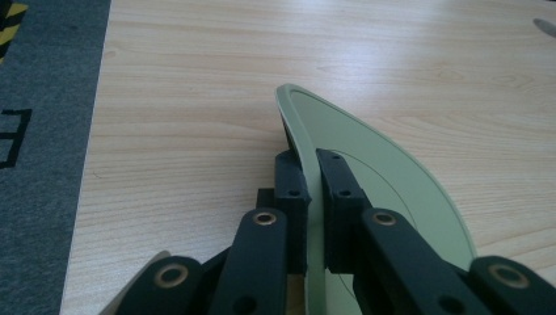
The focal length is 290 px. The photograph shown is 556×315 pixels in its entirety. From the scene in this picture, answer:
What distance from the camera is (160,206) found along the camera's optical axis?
0.149 m

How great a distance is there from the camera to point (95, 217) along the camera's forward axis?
14.0 cm

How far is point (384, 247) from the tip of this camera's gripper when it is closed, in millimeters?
55

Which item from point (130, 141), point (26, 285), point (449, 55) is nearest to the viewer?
point (130, 141)

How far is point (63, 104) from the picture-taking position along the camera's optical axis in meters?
0.918

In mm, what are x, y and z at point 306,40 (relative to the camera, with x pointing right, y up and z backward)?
(25, 107, -257)

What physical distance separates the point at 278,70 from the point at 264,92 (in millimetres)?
29

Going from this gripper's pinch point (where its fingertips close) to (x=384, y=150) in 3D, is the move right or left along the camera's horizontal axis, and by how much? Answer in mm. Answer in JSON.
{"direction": "right", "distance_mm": 57}

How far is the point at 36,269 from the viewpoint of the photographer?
67.6 centimetres

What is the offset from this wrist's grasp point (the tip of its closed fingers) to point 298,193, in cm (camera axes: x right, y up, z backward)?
(-0.4, -0.3, 3.2)

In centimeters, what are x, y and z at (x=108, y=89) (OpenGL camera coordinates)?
(-11.0, 4.4, -18.3)

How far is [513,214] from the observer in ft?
0.641

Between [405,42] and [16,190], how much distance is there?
0.976 metres

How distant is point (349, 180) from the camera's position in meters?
0.088

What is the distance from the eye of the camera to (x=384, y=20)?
0.309m

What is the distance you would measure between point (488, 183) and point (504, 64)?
0.186 meters

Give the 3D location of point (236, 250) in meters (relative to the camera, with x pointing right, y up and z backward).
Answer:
(-0.009, -0.020, -0.061)

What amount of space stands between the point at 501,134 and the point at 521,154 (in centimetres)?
2.1

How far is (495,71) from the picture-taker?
11.82 inches

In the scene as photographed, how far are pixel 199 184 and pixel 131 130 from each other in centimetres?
5.5

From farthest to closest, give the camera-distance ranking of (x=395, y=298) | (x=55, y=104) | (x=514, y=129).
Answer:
1. (x=55, y=104)
2. (x=514, y=129)
3. (x=395, y=298)

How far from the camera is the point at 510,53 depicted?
0.331 meters

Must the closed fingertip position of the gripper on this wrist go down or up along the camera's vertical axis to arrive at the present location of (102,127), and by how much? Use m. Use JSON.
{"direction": "up", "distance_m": 0.025}

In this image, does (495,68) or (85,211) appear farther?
(495,68)

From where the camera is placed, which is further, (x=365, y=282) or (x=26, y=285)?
(x=26, y=285)

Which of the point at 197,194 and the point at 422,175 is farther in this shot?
the point at 422,175
